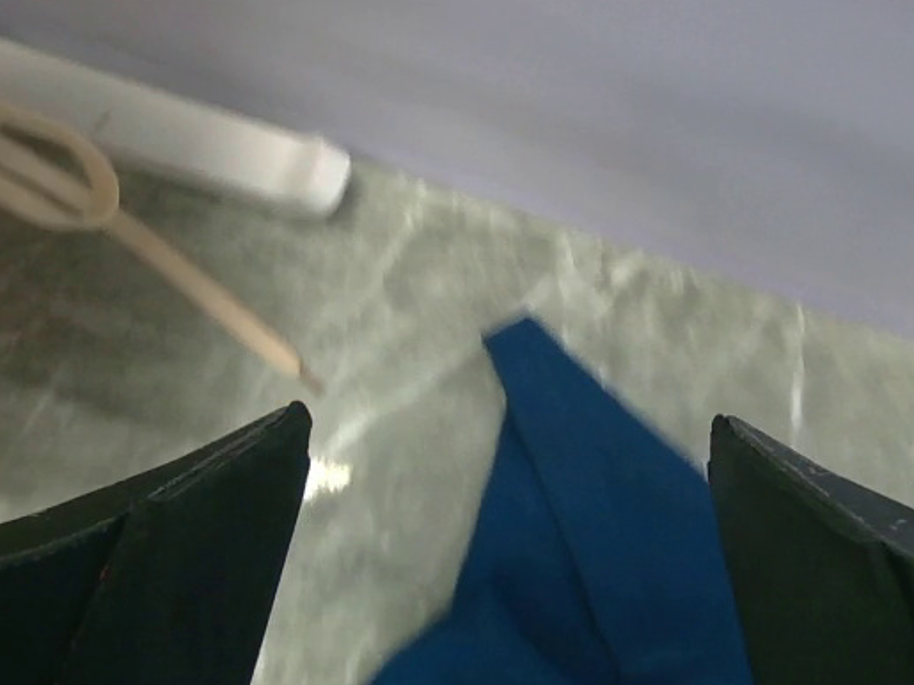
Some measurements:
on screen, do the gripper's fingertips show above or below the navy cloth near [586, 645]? Above.
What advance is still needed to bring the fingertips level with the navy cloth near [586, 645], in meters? Roughly 0.006 m.
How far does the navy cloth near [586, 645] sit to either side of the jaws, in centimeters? Right 2.7 cm.
